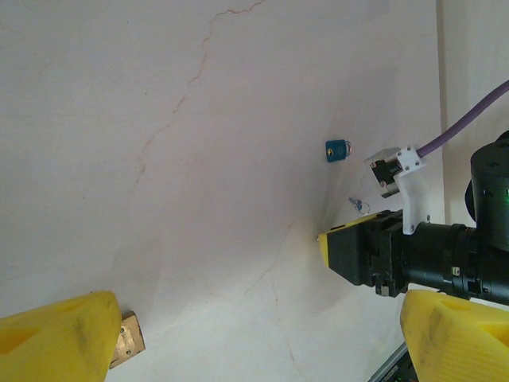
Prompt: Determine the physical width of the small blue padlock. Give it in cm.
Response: 2.3 centimetres

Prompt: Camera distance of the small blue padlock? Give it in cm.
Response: 36.0 centimetres

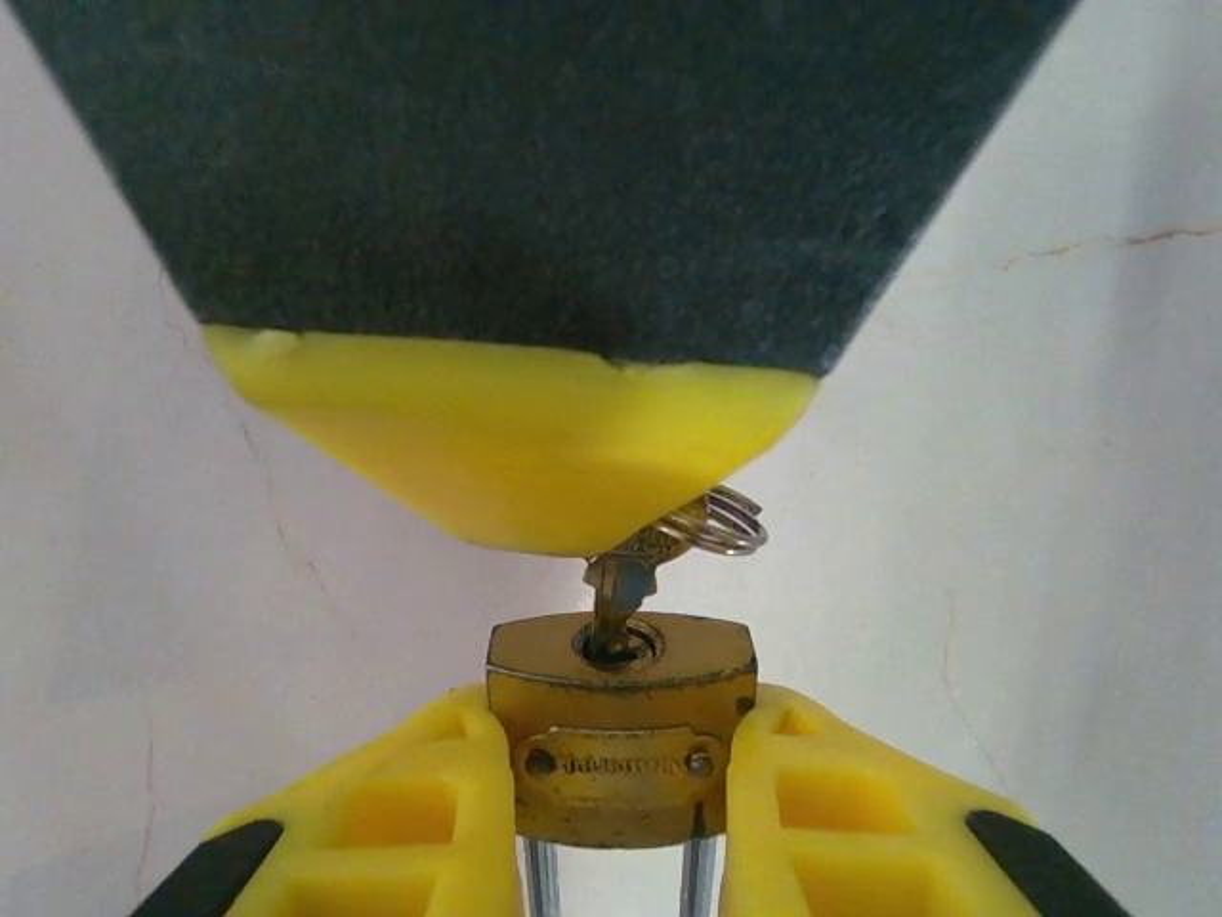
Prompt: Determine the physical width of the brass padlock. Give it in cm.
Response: 2.5 centimetres

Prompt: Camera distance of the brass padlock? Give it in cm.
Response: 7.9 centimetres

